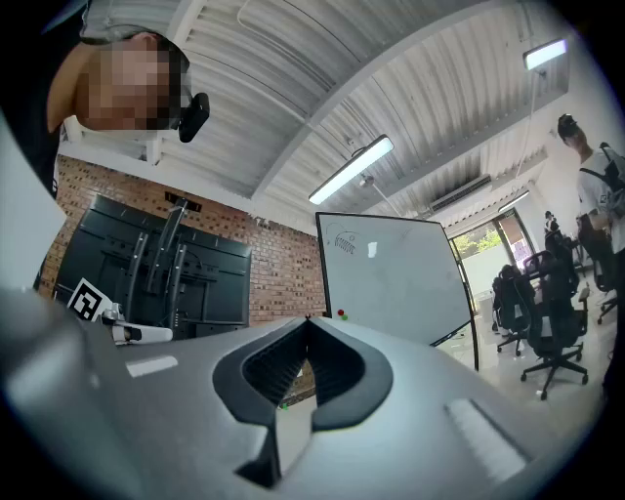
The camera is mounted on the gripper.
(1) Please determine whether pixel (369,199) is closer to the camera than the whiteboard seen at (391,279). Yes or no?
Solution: no
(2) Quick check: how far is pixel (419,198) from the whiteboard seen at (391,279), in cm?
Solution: 226.0 centimetres
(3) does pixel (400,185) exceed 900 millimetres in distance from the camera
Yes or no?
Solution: yes
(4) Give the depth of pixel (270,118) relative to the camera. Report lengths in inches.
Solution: 42.8 inches
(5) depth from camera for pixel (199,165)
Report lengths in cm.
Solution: 134.3 centimetres
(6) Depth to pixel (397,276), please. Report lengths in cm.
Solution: 72.8 centimetres
